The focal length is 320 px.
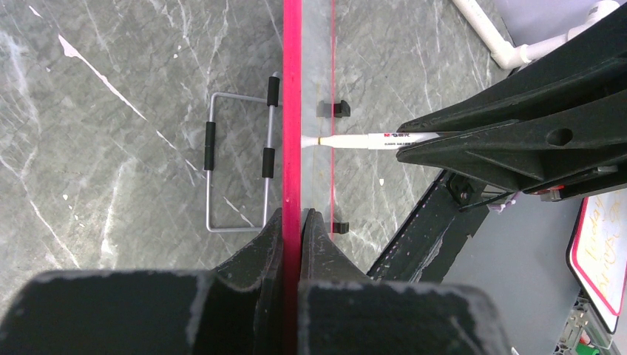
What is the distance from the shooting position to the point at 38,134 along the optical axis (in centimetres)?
28.1

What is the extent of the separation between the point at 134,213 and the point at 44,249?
3.01 inches

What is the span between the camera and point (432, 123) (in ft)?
0.602

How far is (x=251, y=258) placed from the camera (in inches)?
3.53

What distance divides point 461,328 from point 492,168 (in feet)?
0.611

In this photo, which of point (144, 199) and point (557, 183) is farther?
point (144, 199)

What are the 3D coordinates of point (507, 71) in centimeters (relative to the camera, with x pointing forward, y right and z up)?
(60.4, 37.3, 20.7)

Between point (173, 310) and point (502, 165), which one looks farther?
point (502, 165)

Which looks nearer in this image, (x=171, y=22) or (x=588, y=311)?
(x=171, y=22)

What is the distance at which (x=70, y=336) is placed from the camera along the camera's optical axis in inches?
1.32

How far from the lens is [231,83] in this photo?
1.184ft

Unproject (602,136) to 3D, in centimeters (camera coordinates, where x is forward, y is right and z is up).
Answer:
(12.9, 11.8, 1.8)

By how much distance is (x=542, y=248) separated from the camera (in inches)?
25.90

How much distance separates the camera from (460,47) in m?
0.544

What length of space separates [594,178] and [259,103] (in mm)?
311

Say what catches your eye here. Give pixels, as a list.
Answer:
- wire stand (209, 177)

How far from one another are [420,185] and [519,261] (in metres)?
0.307

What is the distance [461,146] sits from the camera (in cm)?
17.0
